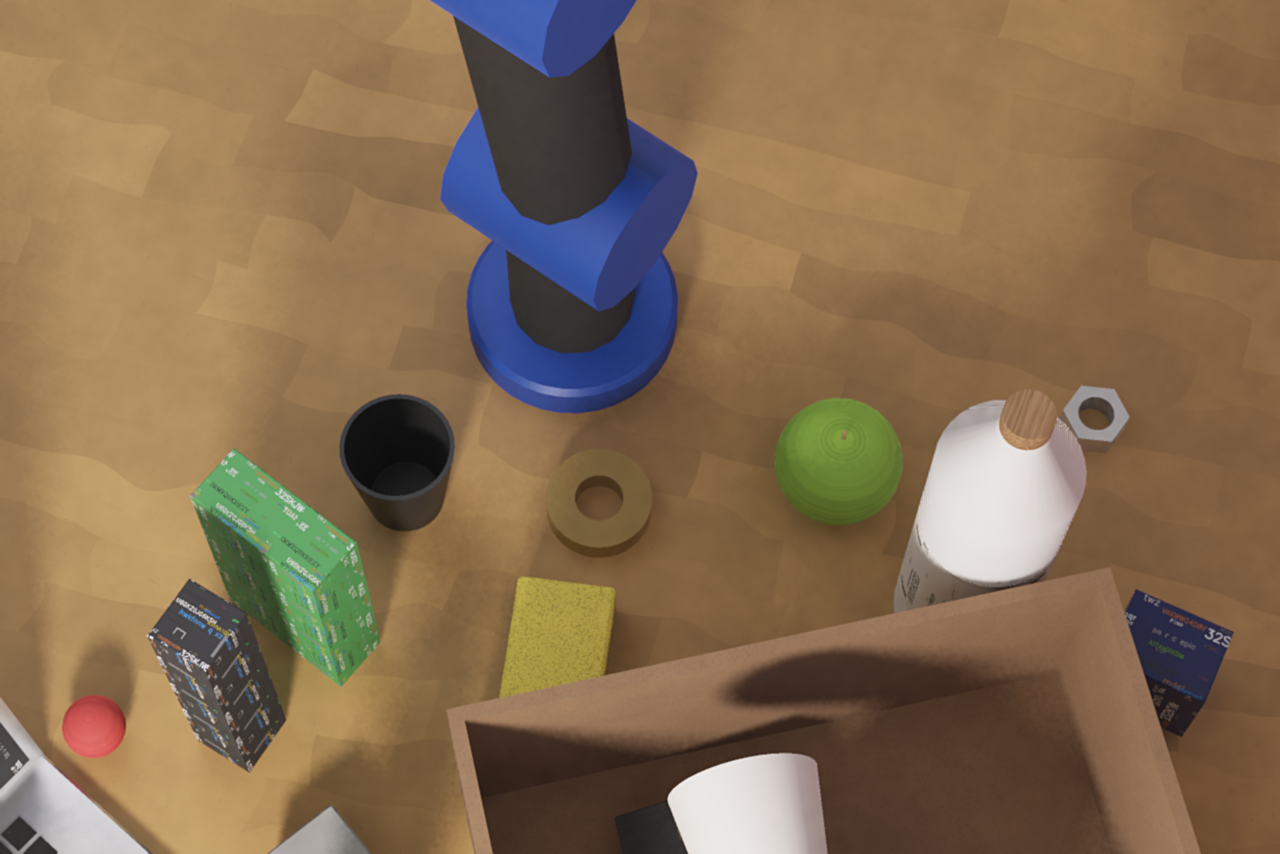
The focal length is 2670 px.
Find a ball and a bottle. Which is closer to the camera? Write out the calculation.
Ball: at (94, 726), depth: about 166.9 cm
Bottle: at (993, 503), depth: about 150.5 cm
Compare the depths: 150.5 < 166.9
Answer: bottle
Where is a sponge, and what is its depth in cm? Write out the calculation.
Location: (557, 634)
Endpoints: (509, 636), (608, 650)
Span in pixels = sqrt((608 - 509)^2 + (650 - 636)^2) = 100 px
Actual span: about 6.4 cm
Depth = focal length * actual span / span in pixels = 2670 * 6.4 / 100 = 170.9 cm
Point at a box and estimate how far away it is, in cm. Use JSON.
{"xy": [287, 566], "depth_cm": 155.9}
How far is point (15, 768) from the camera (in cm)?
167.0
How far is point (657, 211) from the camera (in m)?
1.628
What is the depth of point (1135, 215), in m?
1.865
